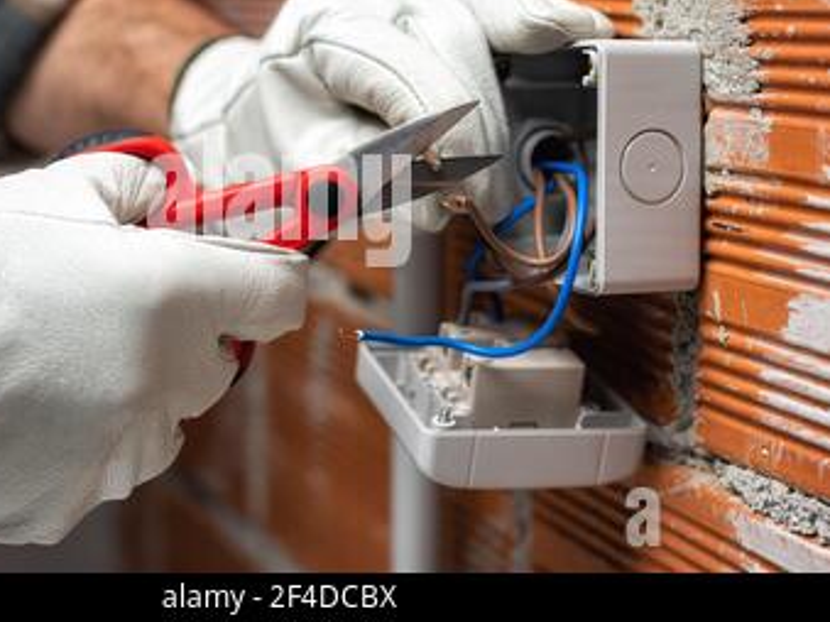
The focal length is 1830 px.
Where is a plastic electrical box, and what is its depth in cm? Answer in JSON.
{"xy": [503, 415], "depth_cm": 52.4}
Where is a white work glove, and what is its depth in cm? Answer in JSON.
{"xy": [370, 72], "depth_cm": 52.2}
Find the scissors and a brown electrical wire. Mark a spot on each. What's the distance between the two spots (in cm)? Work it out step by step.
Scissors: at (304, 187), depth ≈ 50.1 cm
Brown electrical wire: at (515, 255), depth ≈ 52.0 cm
Offset across the image ≈ 6.3 cm
Depth offset = 52.0 − 50.1 = 1.9 cm
Distance = √(offset across the image² + depth offset²) = √(6.3² + 1.9²) = 6.6 cm
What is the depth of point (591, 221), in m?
0.519
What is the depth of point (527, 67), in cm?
55.1
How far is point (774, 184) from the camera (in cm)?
48.4
